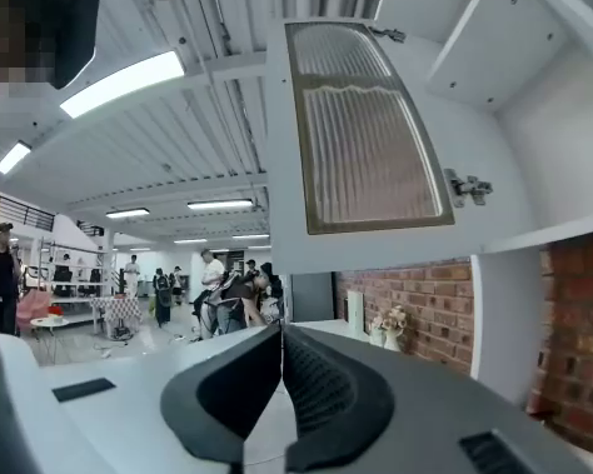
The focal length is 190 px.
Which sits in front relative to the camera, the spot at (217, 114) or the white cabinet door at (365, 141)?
the white cabinet door at (365, 141)

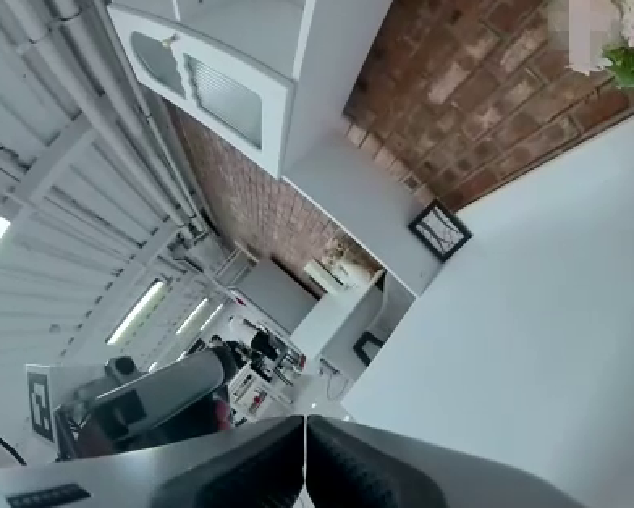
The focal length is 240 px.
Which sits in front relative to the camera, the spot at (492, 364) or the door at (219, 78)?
the spot at (492, 364)

